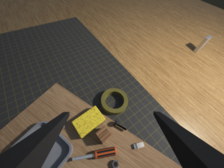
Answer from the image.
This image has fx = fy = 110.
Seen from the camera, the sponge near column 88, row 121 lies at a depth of thirty-seven centimetres.
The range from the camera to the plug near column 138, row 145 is thirty-five centimetres.
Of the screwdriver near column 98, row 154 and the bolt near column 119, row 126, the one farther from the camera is the bolt.
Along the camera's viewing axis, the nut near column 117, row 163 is thirty-two centimetres out.
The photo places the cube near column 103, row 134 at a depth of thirty-four centimetres.
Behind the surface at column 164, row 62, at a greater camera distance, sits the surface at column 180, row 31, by fifty-two centimetres.
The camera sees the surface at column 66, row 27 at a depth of seventy-four centimetres.
